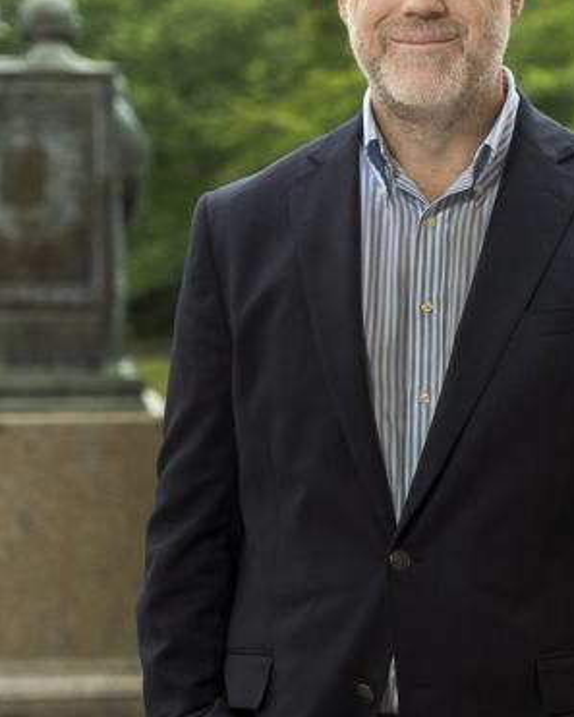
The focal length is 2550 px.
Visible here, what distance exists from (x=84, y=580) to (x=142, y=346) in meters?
47.8

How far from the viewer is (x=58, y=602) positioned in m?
8.58

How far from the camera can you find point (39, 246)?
9.16m

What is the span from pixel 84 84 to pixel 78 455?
1.44 metres

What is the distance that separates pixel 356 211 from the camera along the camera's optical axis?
326 cm

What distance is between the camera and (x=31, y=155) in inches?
359

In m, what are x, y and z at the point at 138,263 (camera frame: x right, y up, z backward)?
(-2.87, 1.83, -49.21)

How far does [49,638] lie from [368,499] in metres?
5.62

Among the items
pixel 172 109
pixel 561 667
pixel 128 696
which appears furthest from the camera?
pixel 172 109

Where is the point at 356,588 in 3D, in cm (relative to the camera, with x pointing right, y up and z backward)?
(9, -28, -312)

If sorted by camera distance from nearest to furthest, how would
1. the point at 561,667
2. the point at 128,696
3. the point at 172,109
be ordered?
the point at 561,667
the point at 128,696
the point at 172,109

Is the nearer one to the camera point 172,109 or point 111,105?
point 111,105

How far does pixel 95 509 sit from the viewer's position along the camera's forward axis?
8.56 metres

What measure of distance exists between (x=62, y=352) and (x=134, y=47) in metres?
40.0

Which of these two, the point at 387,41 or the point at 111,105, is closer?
the point at 387,41

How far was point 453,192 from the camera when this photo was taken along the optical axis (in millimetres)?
3212

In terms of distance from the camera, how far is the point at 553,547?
308cm

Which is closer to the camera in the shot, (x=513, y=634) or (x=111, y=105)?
(x=513, y=634)

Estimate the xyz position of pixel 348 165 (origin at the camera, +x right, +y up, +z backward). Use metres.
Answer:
(0.08, 0.25, -3.30)

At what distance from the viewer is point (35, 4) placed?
9.41 meters

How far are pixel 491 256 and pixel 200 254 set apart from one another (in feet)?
1.35

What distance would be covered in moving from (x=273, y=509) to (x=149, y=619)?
21cm

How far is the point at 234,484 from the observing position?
3280mm
